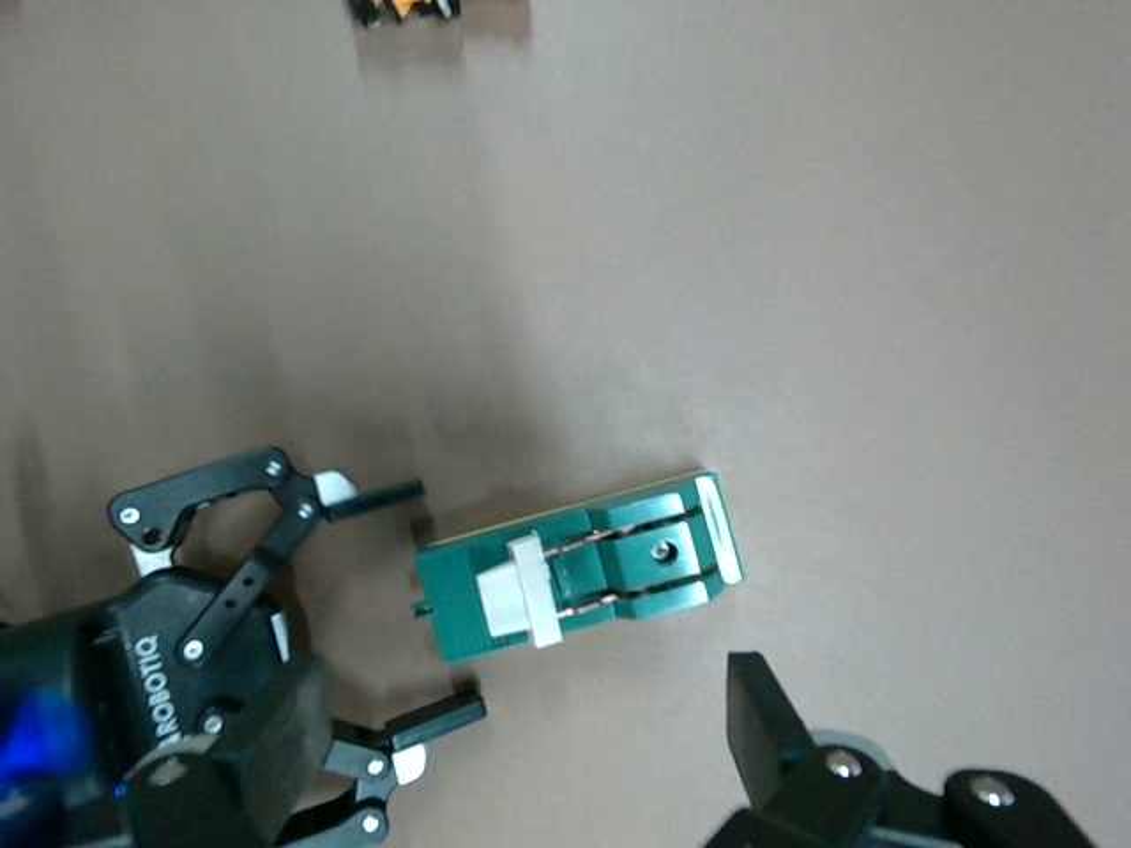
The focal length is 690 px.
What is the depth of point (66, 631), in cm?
21.4
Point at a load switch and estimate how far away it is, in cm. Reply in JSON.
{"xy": [575, 573], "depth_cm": 25.4}
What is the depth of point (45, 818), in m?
0.095
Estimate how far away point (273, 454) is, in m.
0.237
